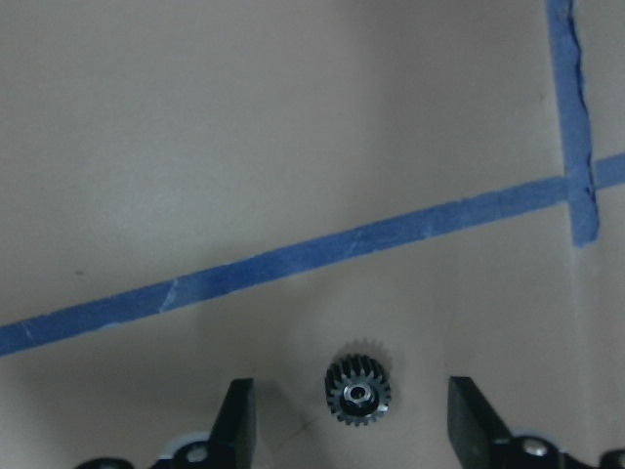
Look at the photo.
(1) How much left-right adjustment before the fingers are lined up with the small black bearing gear @ (356, 385) in m? Tell me briefly.
Solution: Approximately 0.002 m to the right.
(2) up or down, gripper frame, gripper line to the small black bearing gear @ (356, 385), how far
Give it in m. Tell me briefly.
Solution: A correction of 0.007 m up.
(3) How far is the small black bearing gear @ (356, 385) from me, looking through this camera in m? Tell me briefly.
Solution: About 0.154 m.
